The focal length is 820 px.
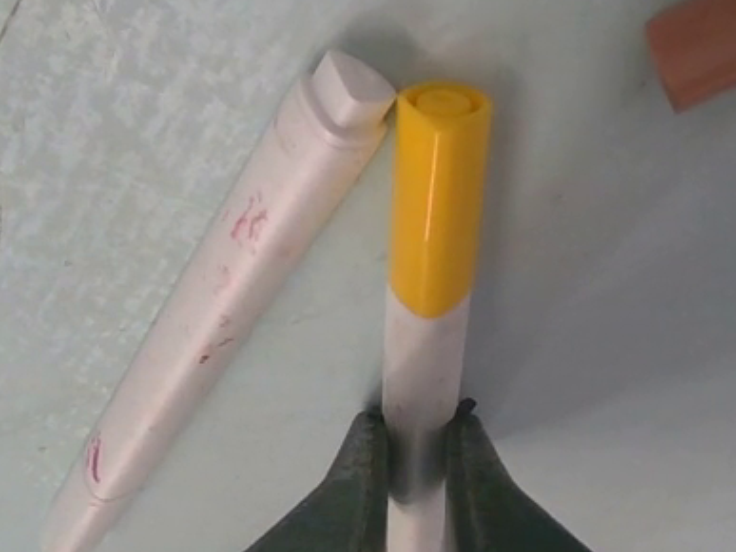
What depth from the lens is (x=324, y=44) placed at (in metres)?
0.107

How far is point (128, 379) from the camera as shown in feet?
0.466

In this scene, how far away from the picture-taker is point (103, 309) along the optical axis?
0.450 ft

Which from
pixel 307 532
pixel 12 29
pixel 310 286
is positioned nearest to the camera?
pixel 307 532

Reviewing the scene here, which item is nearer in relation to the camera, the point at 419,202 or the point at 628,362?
the point at 419,202

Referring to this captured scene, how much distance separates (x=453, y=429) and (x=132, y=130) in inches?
2.59

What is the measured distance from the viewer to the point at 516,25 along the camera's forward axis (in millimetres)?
103

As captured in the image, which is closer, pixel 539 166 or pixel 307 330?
pixel 539 166

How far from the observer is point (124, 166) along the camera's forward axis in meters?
0.120

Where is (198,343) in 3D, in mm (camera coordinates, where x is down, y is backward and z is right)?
(11, -129, -26)

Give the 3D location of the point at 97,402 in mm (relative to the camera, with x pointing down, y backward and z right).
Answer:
(23, -151, -49)

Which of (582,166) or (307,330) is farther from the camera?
(307,330)

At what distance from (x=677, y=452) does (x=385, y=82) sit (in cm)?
8.9

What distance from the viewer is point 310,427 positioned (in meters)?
0.150

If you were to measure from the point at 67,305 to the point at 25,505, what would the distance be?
2.35 inches

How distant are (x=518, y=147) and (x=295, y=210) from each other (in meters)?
0.031

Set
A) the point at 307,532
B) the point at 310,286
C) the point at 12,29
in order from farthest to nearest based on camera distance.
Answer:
the point at 310,286, the point at 12,29, the point at 307,532

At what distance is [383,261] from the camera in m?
0.126

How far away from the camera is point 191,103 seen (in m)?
0.113

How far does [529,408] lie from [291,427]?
0.043 meters

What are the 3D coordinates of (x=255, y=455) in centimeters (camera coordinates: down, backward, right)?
(3.4, -15.7, -2.1)

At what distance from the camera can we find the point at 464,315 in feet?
0.395

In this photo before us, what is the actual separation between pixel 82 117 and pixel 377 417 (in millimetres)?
65
